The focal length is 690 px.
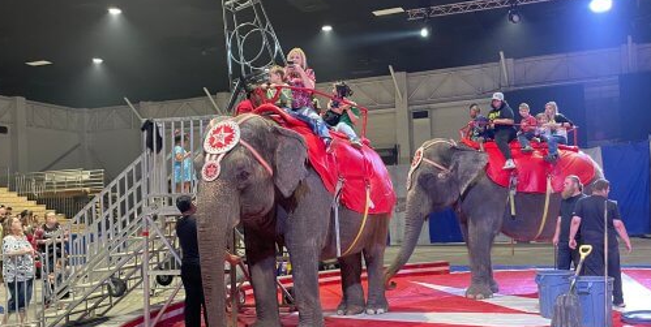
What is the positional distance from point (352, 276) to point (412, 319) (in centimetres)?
92

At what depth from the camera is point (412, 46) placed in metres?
23.5

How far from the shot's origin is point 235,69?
70.9 ft

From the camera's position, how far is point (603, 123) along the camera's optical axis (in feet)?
77.5

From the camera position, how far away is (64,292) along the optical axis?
8.89 m

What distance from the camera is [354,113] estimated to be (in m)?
8.29

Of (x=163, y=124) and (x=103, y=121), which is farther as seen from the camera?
(x=103, y=121)

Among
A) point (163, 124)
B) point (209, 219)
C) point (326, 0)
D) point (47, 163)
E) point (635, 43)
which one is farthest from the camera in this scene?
point (47, 163)

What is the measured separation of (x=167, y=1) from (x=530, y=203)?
1181cm

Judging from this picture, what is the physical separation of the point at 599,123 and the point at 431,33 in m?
6.88

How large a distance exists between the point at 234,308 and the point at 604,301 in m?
3.37

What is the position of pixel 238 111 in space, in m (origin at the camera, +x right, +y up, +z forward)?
(-0.85, 0.51, 6.71)

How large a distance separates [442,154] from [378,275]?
195 centimetres

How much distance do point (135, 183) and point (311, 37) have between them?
14.6 m

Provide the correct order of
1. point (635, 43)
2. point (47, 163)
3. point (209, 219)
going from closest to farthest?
point (209, 219)
point (635, 43)
point (47, 163)

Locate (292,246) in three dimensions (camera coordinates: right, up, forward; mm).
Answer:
(-284, -729, 5999)

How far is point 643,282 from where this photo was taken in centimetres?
983

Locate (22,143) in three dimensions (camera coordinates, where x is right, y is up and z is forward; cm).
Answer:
(-1336, 86, 3062)

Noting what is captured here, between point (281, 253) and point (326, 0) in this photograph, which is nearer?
point (281, 253)

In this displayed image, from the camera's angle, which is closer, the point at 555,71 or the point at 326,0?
the point at 326,0

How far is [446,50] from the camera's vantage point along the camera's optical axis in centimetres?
2409

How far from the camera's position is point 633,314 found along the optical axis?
6615 millimetres

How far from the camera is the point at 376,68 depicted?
26.3 m
